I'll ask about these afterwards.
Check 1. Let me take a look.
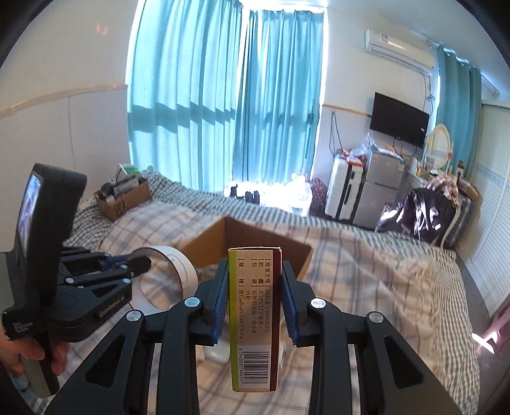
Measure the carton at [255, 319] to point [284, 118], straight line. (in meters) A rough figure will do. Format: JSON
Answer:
{"answer_m": 2.3}
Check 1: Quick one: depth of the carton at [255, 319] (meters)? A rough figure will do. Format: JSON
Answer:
{"answer_m": 0.1}
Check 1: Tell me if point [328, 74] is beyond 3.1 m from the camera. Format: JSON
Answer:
{"answer": false}
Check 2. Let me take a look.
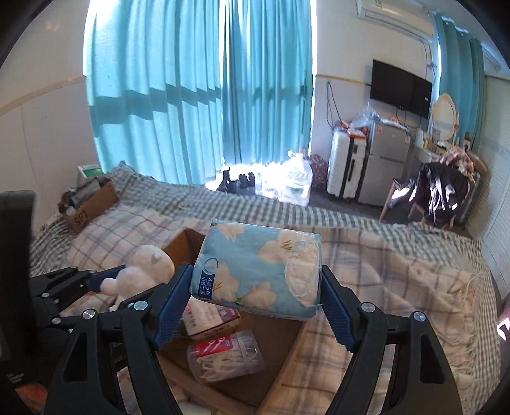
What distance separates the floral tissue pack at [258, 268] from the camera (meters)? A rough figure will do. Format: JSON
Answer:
{"answer_m": 0.1}
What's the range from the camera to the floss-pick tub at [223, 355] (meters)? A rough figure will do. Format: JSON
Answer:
{"answer_m": 0.2}
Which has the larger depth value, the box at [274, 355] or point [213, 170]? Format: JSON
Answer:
{"answer": "point [213, 170]"}
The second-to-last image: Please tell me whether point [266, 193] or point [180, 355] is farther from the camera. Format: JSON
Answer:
{"answer": "point [266, 193]"}
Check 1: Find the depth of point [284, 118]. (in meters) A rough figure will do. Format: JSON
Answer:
{"answer_m": 2.1}
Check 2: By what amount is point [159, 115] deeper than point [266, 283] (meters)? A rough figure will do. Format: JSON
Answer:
{"answer_m": 0.9}
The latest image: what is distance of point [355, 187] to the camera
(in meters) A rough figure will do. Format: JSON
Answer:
{"answer_m": 1.6}
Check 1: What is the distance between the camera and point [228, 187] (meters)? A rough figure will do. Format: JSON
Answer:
{"answer_m": 2.3}
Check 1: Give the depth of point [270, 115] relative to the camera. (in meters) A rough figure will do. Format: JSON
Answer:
{"answer_m": 2.1}
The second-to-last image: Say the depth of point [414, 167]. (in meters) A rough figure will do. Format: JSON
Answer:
{"answer_m": 1.6}
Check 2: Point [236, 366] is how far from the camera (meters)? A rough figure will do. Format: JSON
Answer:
{"answer_m": 0.2}
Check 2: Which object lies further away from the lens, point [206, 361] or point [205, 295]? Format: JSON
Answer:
{"answer": "point [206, 361]"}
